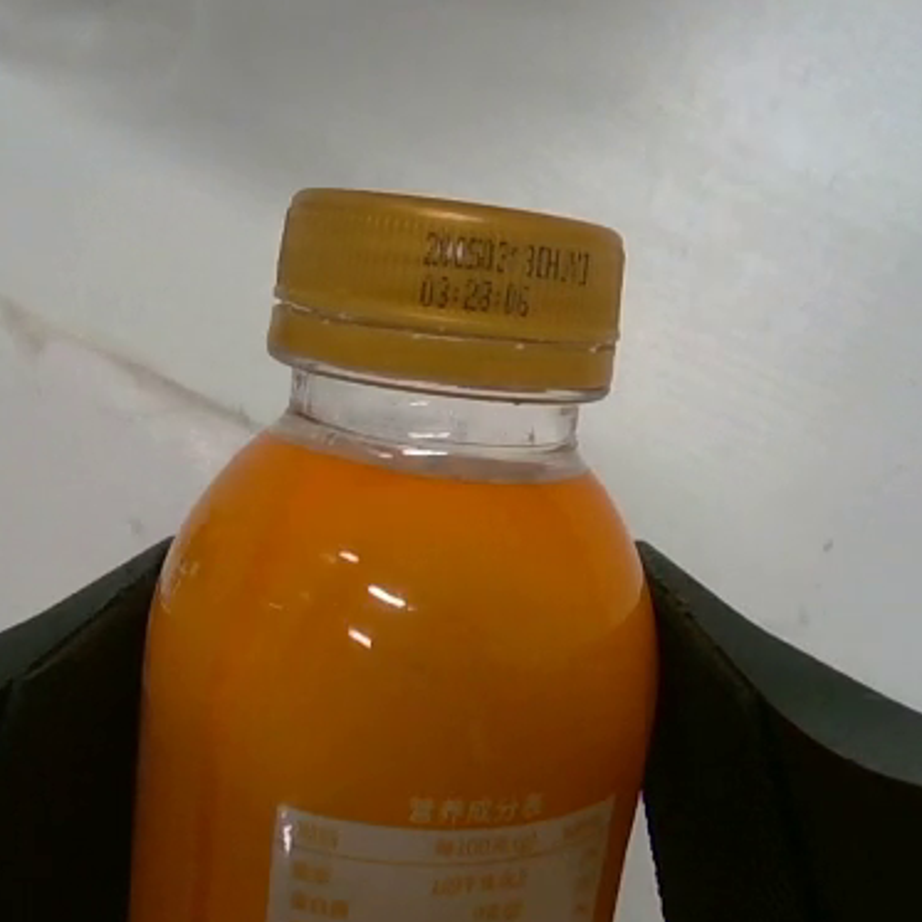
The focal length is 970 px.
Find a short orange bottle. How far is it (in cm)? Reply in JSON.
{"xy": [399, 693], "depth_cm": 9.6}
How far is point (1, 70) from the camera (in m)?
0.299
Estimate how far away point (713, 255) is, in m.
0.275
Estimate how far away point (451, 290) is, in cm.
10.2
